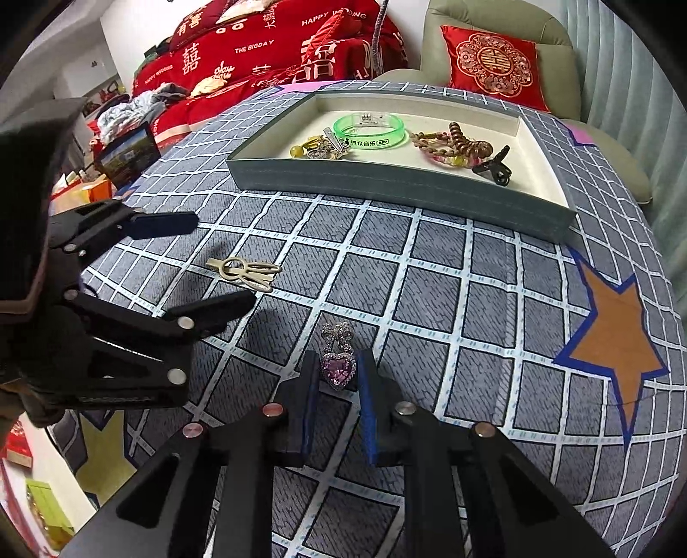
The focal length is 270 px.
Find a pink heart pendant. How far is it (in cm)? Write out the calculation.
Location: (337, 367)
Edges: (338, 353), (338, 390)
Size in the image = 390 - 353 = 37 px
Actual size: about 1.8 cm
Depth = focal length * actual size / size in the image = 270 * 1.8 / 37 = 13.1 cm
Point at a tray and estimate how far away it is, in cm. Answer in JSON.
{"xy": [535, 206], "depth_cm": 13.6}
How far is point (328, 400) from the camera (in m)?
0.12
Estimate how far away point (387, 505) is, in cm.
9.0
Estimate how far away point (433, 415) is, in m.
0.07
